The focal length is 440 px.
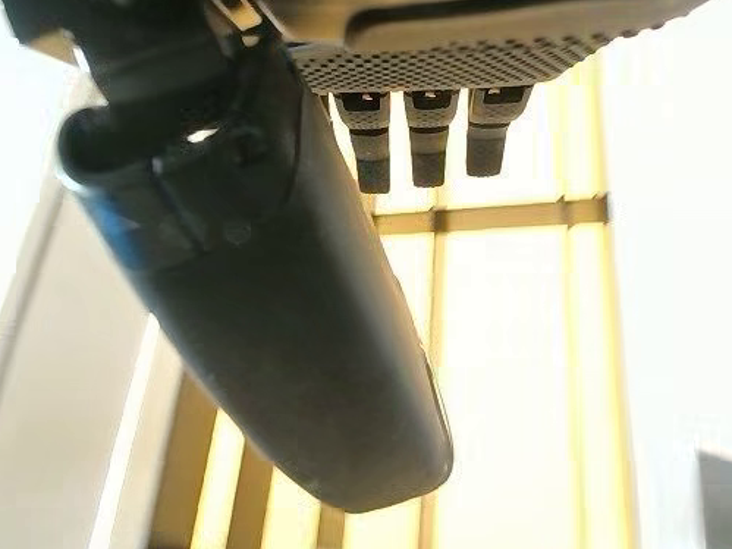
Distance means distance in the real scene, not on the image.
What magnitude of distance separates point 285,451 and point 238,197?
4.8 cm

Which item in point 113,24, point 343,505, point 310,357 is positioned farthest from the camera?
point 343,505

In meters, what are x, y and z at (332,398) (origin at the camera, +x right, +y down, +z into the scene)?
(-0.005, 0.020, 0.075)

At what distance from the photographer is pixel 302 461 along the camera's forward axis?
0.083 metres

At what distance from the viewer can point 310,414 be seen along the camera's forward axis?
75 millimetres

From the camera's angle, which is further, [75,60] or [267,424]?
[267,424]

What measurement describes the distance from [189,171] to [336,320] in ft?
0.092

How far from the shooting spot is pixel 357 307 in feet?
0.218

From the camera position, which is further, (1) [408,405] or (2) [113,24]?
(1) [408,405]

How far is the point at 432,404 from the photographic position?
0.093m

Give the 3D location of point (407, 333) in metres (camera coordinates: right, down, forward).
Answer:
(0.008, 0.011, 0.081)

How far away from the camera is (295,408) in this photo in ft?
0.241

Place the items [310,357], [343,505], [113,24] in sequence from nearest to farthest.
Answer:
[113,24] → [310,357] → [343,505]

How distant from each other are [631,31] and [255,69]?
0.167 ft

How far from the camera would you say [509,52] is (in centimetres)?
7.1

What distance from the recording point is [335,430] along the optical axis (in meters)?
0.080

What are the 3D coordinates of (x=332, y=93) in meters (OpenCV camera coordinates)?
(-0.008, -0.042, 0.103)

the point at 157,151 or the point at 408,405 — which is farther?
the point at 408,405

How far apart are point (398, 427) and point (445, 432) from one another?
0.022 m

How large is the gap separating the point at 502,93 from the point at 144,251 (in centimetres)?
11.8

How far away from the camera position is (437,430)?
0.097 m

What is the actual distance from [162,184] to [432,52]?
0.051m

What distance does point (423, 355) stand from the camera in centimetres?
9.2
